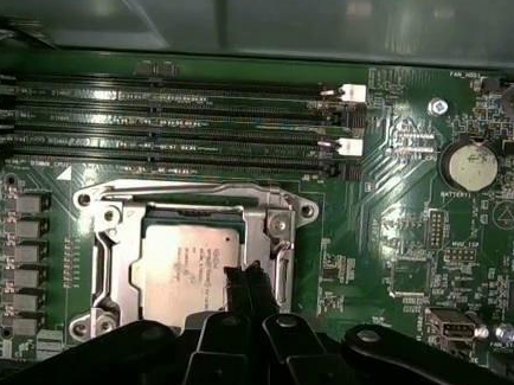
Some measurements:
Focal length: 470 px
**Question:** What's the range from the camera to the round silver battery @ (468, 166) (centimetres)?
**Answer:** 19.0 centimetres

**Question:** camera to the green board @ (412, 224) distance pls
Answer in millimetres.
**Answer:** 197 millimetres

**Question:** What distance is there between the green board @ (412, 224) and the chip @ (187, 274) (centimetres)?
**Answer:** 9.7 centimetres

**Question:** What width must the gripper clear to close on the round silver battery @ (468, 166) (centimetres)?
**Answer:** 2.2 centimetres

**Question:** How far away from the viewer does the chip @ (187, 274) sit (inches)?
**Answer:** 7.5 inches

